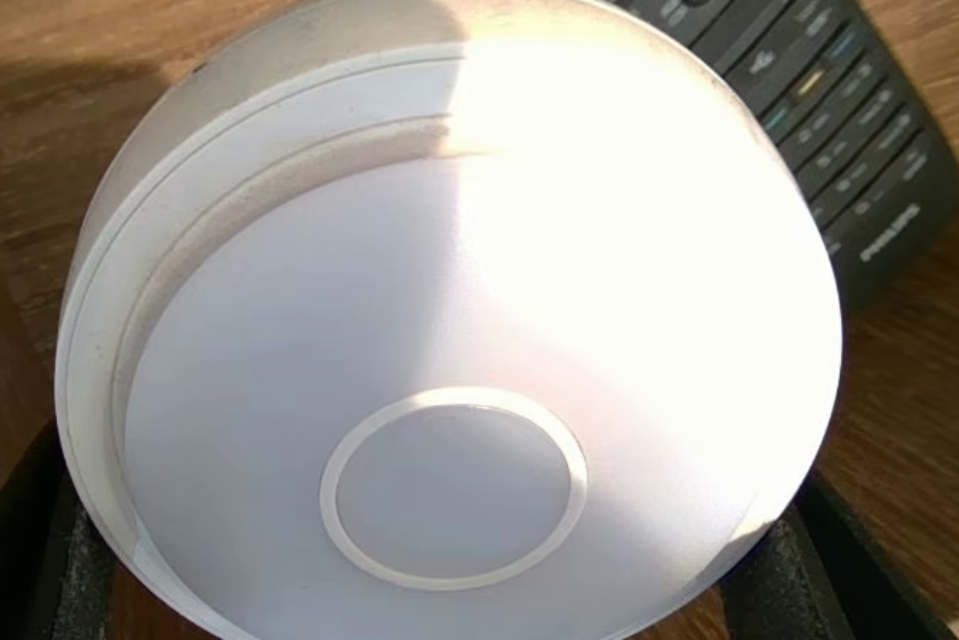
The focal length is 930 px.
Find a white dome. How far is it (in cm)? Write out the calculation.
Pixel: (456, 359)
Edges: (84, 503), (786, 168)
Size in pixels = √((786 − 84)² + (503 − 168)²) = 778 px
True size ≈ 7.4 cm
Distance = focal length × true size / size in pixels = 930 × 7.4 / 778 = 8.8 cm
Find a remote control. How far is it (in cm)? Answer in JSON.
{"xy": [831, 117], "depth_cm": 20.4}
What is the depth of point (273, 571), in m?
0.097
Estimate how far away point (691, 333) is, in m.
0.082
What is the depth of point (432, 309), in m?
0.080
